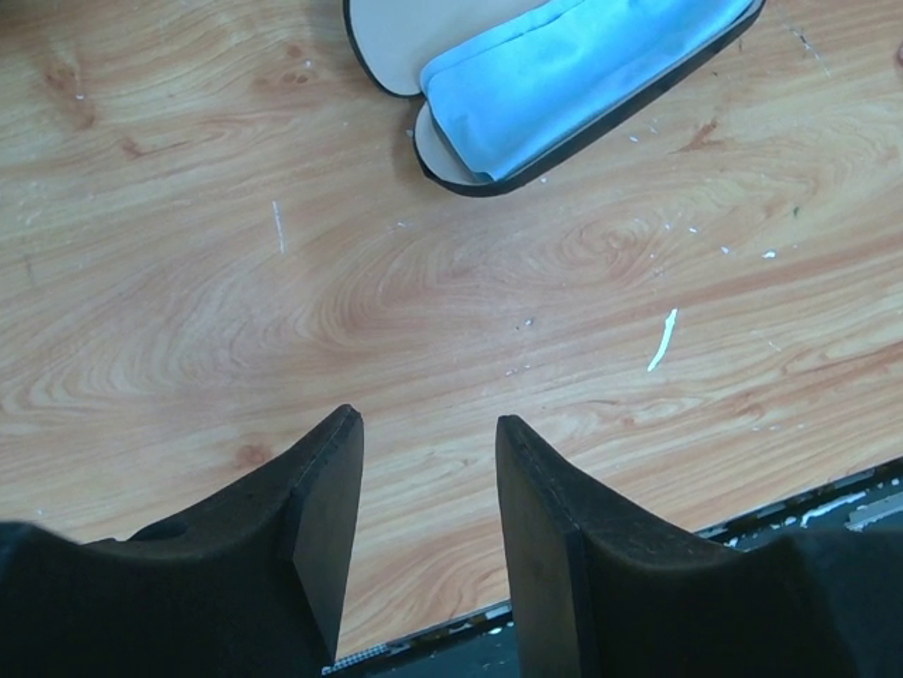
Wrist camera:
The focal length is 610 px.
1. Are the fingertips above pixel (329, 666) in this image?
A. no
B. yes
B.
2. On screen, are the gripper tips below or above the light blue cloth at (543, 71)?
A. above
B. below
B.
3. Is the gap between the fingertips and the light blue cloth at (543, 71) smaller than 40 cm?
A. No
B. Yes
B.
